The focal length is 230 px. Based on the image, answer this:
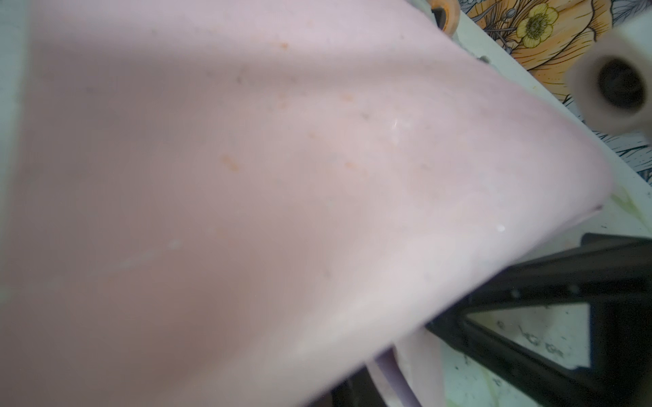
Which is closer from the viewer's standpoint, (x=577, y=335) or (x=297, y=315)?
(x=297, y=315)

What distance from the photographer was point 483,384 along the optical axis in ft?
0.376

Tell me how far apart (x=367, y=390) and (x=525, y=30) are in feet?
2.165

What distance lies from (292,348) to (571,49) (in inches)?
25.47

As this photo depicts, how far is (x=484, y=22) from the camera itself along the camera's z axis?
1.636ft

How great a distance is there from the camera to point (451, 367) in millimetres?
113

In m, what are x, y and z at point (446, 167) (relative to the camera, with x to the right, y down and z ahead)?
(0.032, -0.007, 0.057)

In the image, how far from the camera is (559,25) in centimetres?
41.4

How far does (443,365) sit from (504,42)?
62.3 cm

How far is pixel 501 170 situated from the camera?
0.199ft

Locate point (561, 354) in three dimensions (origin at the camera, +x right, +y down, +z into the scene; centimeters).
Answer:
(14.8, 9.0, 13.9)

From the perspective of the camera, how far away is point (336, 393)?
0.064 meters

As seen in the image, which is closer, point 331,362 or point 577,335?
point 331,362

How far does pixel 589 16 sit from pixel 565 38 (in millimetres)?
34

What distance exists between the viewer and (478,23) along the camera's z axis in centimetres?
50.7

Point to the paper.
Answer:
(247, 176)

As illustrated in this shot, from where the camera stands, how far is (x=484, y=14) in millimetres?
495
